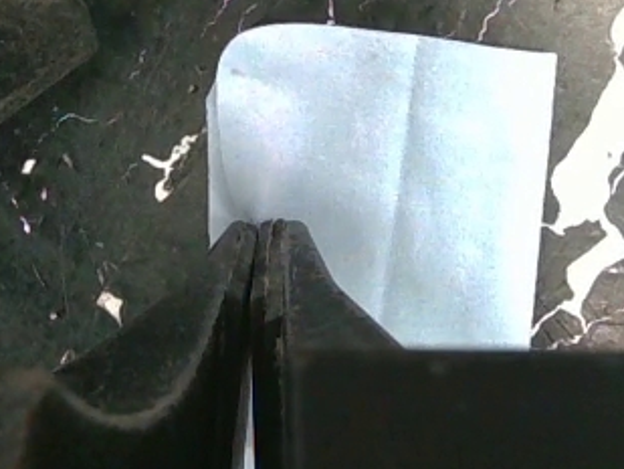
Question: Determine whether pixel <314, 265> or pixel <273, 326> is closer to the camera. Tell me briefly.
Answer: The nearer one is pixel <273, 326>.

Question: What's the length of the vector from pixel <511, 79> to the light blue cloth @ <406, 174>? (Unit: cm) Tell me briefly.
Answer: Just about 2.6 cm.

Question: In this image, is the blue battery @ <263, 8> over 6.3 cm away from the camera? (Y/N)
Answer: I don't see the blue battery anywhere in the frame.

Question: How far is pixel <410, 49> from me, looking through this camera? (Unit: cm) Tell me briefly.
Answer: It's about 14.4 cm away.

